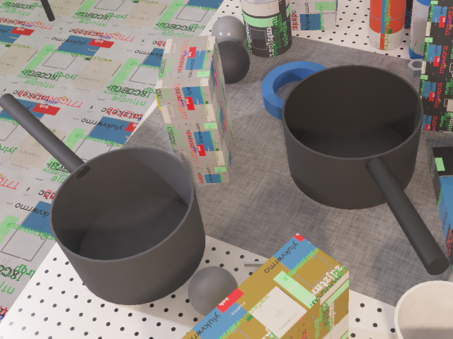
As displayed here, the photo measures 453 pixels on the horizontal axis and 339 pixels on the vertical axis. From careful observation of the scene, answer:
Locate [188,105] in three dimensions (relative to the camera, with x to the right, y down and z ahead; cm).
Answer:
(-4.5, -7.6, 73.0)

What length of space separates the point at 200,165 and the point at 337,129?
0.203 meters

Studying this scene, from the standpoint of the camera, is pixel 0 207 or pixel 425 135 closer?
pixel 425 135

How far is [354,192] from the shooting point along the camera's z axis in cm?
74.5

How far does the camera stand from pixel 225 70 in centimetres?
92.2

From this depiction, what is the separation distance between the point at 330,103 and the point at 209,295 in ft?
1.111

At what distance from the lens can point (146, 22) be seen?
252.4cm

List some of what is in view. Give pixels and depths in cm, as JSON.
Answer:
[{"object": "box", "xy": [197, 106], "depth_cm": 73.0}, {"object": "pot", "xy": [359, 128], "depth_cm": 85.7}]

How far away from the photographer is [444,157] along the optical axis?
756mm

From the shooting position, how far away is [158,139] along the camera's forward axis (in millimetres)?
906

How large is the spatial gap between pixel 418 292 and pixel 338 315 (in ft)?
0.249

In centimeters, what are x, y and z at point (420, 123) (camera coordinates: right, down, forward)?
(22.7, -5.3, 72.2)

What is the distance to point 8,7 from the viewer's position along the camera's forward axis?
2758 millimetres

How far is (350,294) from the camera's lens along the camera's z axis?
694 millimetres

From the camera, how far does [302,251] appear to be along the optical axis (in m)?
0.550

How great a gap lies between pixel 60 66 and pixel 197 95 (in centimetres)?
182.4

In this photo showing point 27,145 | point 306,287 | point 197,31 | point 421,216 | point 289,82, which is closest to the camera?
point 306,287
